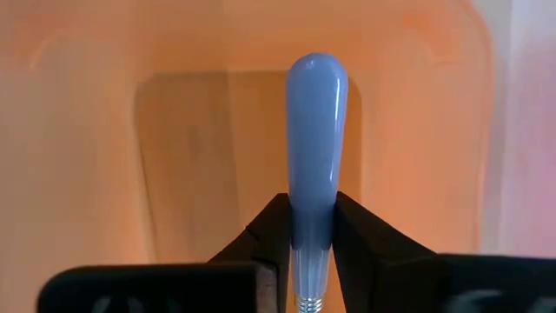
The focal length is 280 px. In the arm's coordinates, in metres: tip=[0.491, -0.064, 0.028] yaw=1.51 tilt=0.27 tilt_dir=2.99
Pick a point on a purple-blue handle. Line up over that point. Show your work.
Purple-blue handle: pixel (317, 130)
Where the gripper would land: (310, 205)
Error right in the image ~ -0.002 m
Error up in the image ~ 0.028 m
Image right, in the arm's axes = (cos(yaw), sin(yaw)) = (cos(1.51), sin(1.51)) = (0.061, 0.998)
Image up, in the arm's axes = (-sin(yaw), cos(yaw)) = (-0.998, 0.061)
Move = error right * image right + error up * image up = -0.002 * (0.061, 0.998) + 0.028 * (-0.998, 0.061) = (-0.028, 0.000) m
Goal = tip + move = (0.491, -0.064) + (-0.028, 0.000) = (0.463, -0.064) m
Length of the move = sqrt((-0.028)**2 + 0.000**2) = 0.028 m
Already lined up (within 0.02 m)? 0.028 >= 0.02, so no
